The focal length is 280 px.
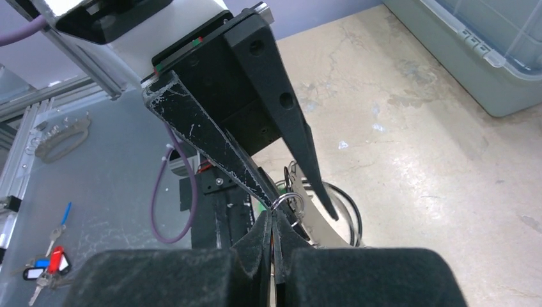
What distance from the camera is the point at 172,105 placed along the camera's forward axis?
0.448 feet

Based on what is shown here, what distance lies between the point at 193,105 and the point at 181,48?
0.097 feet

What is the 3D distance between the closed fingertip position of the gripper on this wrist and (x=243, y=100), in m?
0.066

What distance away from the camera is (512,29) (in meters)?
0.349

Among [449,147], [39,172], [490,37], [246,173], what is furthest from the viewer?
[39,172]

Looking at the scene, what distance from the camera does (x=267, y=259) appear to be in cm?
7.5

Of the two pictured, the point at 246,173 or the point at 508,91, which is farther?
the point at 508,91

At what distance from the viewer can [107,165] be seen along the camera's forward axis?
59.4 cm

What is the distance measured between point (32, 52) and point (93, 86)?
0.203 m

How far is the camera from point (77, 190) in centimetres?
57.8

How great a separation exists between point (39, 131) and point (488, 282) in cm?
97.6

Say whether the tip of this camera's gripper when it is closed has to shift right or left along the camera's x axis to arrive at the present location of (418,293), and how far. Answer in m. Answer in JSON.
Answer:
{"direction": "right", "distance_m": 0.018}

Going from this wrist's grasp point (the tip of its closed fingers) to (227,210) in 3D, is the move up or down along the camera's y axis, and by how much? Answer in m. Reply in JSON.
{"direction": "down", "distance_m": 0.066}

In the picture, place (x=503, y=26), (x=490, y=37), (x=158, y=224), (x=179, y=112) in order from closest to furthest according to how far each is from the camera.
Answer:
(x=179, y=112) → (x=503, y=26) → (x=490, y=37) → (x=158, y=224)

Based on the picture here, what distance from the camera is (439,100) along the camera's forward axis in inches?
19.20

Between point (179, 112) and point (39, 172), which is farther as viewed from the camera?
point (39, 172)

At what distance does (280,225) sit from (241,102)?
0.088 meters

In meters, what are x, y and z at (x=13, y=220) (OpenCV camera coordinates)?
(-0.556, 0.133, 0.580)

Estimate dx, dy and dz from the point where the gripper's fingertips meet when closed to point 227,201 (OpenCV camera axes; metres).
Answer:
(-0.083, 0.050, 0.338)

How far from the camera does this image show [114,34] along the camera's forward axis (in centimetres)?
12.2

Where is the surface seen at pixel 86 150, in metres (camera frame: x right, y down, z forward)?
(-0.437, -0.015, 0.633)

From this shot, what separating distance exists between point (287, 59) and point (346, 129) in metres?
0.236

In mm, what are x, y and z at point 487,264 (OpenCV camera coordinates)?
(274, 139, 355)

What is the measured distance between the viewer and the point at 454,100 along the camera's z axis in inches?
18.93

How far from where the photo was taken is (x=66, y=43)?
580 mm

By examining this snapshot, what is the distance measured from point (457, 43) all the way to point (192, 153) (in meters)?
0.498

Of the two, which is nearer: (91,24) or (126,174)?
(91,24)
